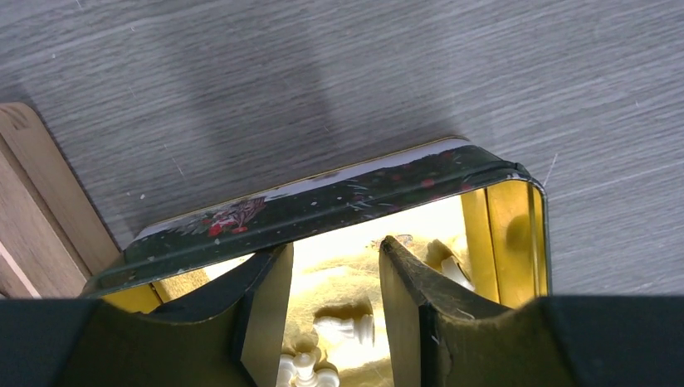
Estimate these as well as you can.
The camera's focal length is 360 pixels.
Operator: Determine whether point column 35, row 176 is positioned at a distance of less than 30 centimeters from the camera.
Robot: Yes.
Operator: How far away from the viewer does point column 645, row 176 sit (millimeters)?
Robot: 178 millimeters.
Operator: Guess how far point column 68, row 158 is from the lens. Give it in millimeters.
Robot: 156 millimeters.
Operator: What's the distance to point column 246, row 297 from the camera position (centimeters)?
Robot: 8.2 centimeters.
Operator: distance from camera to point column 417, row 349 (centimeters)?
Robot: 7.3 centimeters.
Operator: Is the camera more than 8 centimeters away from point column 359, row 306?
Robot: Yes.
